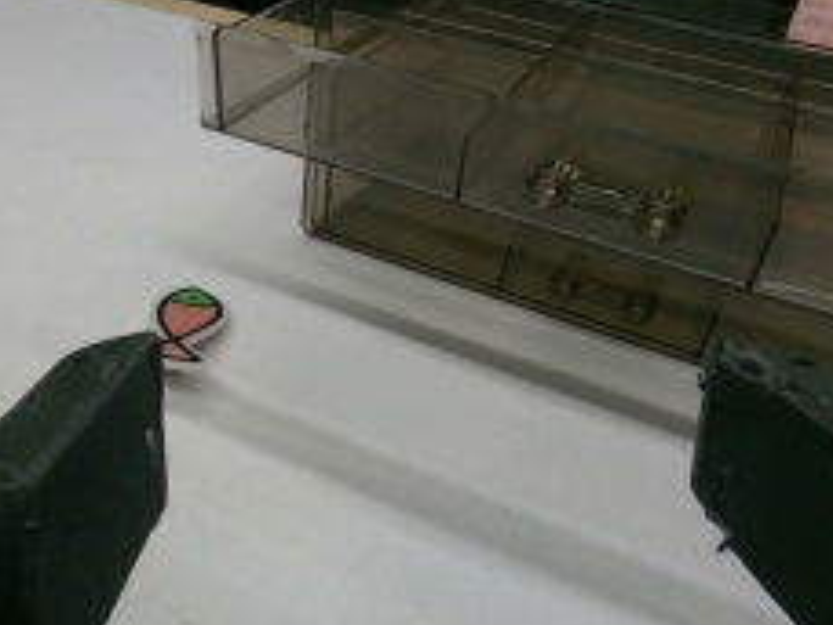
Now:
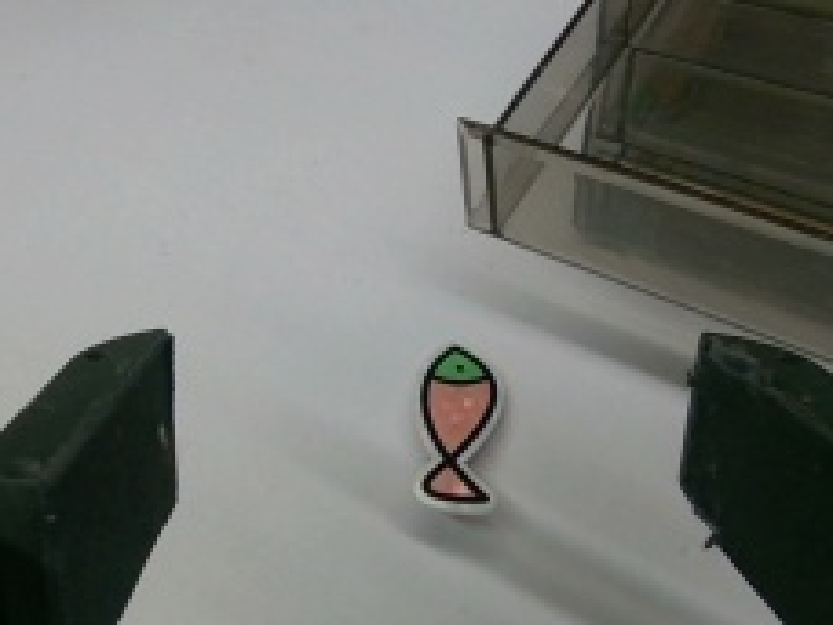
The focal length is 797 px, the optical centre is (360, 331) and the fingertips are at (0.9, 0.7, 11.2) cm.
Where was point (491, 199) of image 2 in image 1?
[217, 92]
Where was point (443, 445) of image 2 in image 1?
[171, 337]
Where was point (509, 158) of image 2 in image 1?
[235, 47]
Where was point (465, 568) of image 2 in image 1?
[189, 423]
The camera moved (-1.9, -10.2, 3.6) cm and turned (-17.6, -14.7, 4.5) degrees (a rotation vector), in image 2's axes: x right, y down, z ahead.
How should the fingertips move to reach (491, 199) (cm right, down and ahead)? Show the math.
In image 1: (217, 92)
Lens distortion: small
Corrected for the turn = (217, 92) rotated by (17.6, 14.7, -4.5) degrees = (387, -200)
Parallax in y = -200 - 199 = -399 px
Pixels from centre = -200 - 331 = -531 px
Depth = (focal length * move down - pixels from centre * move ahead) / parallax = (797 * (-10.2) - (-531) * 3.6) / (-399) = (-8129.4 - (-1911.6)) / (-399) = -6217.8 / (-399) = 15.6 cm
Right of the camera = (x - centre x) * depth / focal length = (491 - 360) * 15.6 / 797 = 2.6 cm
Down from the camera = (y - centre y) * depth / focal length = (199 - 331) * 15.6 / 797 = -2.6 cm
From the fingertips = (right, down, depth) - fingertips = (2.6, -2.6, 15.6) - (0.9, 0.7, 11.2) = (1.7, -3.3, 4.4) cm
Between the fingers? no
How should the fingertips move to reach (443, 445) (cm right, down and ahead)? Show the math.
In image 1: (171, 337)
Lens distortion: small
Corrected for the turn = (171, 337) rotated by (17.6, 14.7, -4.5) degrees = (368, 94)
Parallax in y = 94 - 445 = -351 px
Pixels from centre = 94 - 331 = -237 px
Depth = (focal length * move down - pixels from centre * move ahead) / parallax = (797 * (-10.2) - (-237) * 3.6) / (-351) = (-8129.4 - (-853.2)) / (-351) = -7276.2 / (-351) = 20.7 cm
Right of the camera = (x - centre x) * depth / focal length = (443 - 360) * 20.7 / 797 = 2.2 cm
Down from the camera = (y - centre y) * depth / focal length = (445 - 331) * 20.7 / 797 = 3.0 cm
From the fingertips = (right, down, depth) - fingertips = (2.2, 3.0, 20.7) - (0.9, 0.7, 11.2) = (1.3, 2.3, 9.5) cm
Between the fingers? no
